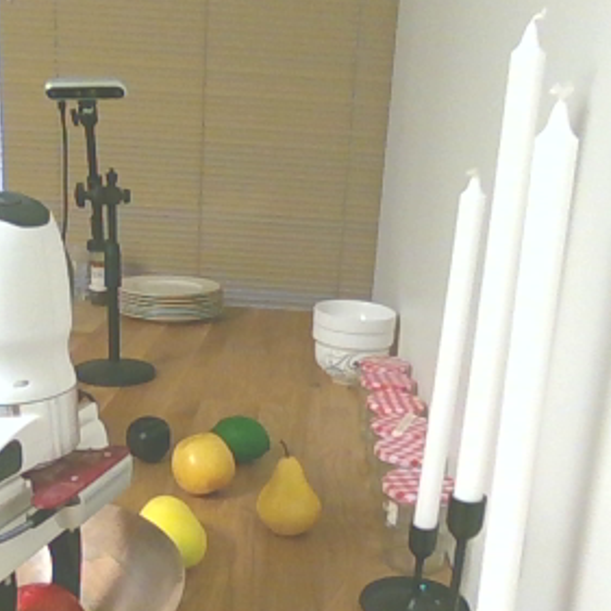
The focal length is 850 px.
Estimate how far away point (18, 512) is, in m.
0.594
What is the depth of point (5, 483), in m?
0.559
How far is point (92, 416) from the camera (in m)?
0.674
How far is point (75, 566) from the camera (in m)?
0.686
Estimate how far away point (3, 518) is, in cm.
57.9
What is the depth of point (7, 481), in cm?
56.1
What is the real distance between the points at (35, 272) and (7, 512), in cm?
16.7
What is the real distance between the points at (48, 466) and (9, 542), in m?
0.059
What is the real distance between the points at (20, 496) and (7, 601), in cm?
7.7
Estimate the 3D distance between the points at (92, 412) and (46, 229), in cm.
18.7
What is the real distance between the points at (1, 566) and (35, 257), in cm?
21.2
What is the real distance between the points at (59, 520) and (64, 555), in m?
0.045
